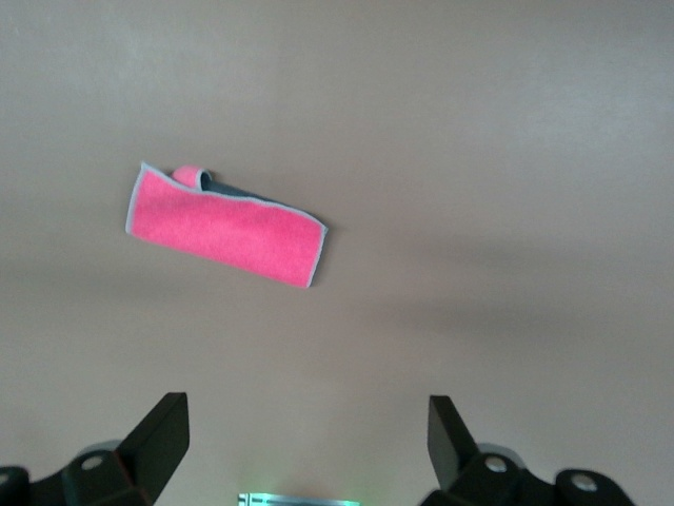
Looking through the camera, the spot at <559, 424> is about 59.2 cm away.
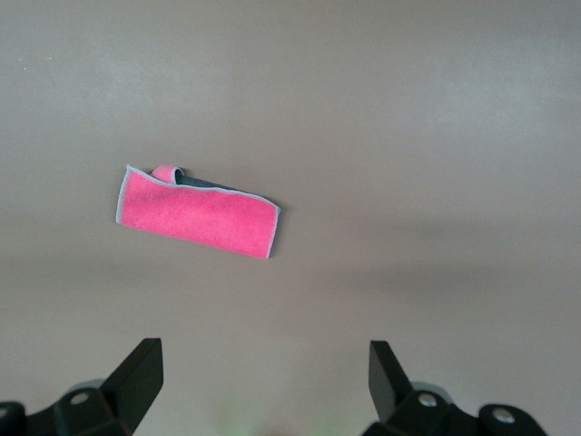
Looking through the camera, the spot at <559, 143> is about 52.6 cm away.
